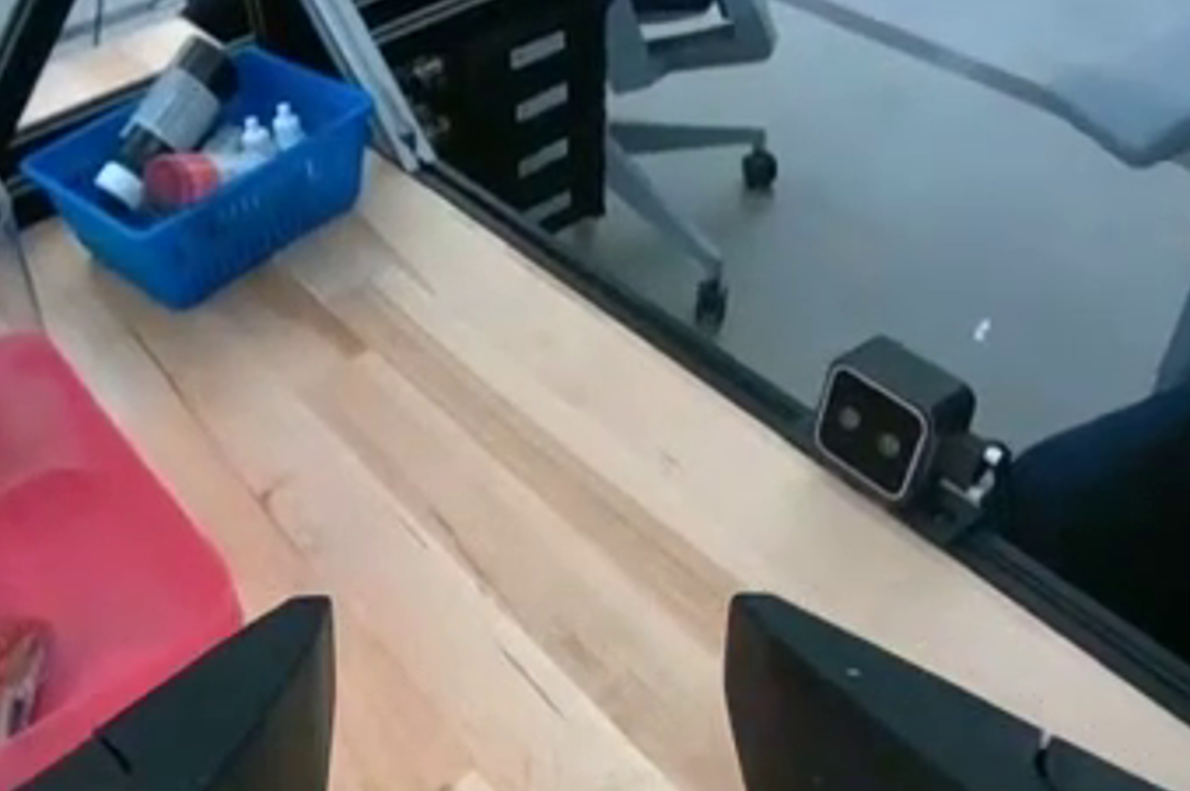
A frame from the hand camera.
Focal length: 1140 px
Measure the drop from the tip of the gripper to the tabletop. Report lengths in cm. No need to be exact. 25cm.
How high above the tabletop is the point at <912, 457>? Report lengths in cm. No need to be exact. 3cm.
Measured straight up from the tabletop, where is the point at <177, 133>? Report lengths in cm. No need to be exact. 5cm.
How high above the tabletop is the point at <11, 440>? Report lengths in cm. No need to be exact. 2cm.
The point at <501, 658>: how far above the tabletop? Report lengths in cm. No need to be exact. 0cm.
